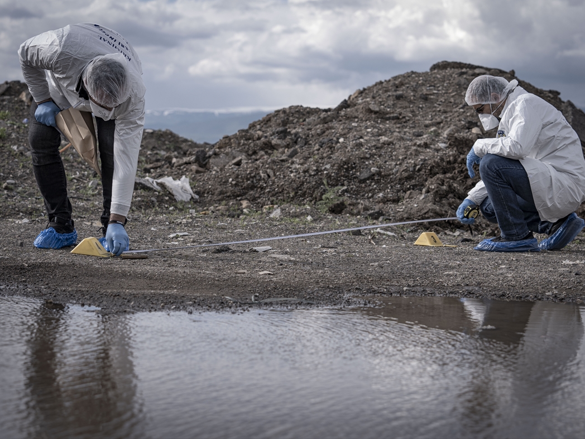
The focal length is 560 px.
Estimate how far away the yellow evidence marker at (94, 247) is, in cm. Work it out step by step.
Opposite edges: (72, 249), (113, 254)
Physical span parallel to the image plane ≈ 27.2 cm
Apparent span = sqrt((113 - 72)^2 + (254 - 249)^2) = 41 px
Distance = focal length * physical span / apparent span = 560 * 27.2 / 41 = 371.5 cm
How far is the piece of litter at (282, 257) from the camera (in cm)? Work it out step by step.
Opposite edges: (267, 256), (294, 258)
Physical span parallel to the image plane ≈ 18.2 cm
Apparent span = sqrt((294 - 267)^2 + (258 - 256)^2) = 27 px
Distance = focal length * physical span / apparent span = 560 * 18.2 / 27 = 377.5 cm
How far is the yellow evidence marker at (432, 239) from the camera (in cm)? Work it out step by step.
Opposite edges: (413, 244), (456, 246)
Physical span parallel to the image plane ≈ 35.6 cm
Apparent span = sqrt((456 - 413)^2 + (246 - 244)^2) = 43 px
Distance = focal length * physical span / apparent span = 560 * 35.6 / 43 = 463.6 cm
